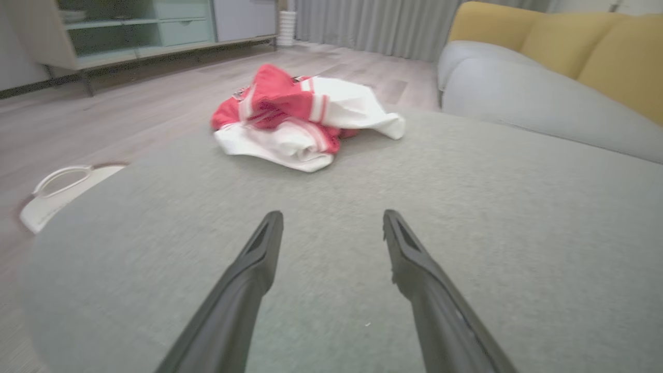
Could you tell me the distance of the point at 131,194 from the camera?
217 mm

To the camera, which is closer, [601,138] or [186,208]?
[186,208]

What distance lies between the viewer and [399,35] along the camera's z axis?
3.178 metres

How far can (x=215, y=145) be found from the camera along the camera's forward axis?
27.7 cm

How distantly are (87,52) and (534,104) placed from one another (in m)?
1.986

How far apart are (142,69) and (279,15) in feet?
4.951

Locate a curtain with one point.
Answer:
[372, 25]

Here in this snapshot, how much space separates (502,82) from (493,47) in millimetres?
1456

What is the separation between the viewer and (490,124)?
37.9 centimetres

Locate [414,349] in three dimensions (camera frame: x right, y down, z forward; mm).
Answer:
(45, 83, 138)

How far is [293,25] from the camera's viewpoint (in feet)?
9.497

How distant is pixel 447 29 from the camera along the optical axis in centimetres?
296.6

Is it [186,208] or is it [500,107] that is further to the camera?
[500,107]

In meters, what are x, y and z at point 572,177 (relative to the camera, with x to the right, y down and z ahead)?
(0.259, -0.022, 0.264)

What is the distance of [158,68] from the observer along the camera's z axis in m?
1.795

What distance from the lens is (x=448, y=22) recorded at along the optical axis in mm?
2930

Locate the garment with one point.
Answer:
[300,122]

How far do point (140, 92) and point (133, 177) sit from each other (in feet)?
5.196

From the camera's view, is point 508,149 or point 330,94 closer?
point 330,94

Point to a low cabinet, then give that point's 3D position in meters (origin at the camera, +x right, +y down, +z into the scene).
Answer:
(130, 31), at (-1.178, -0.976, 1.410)
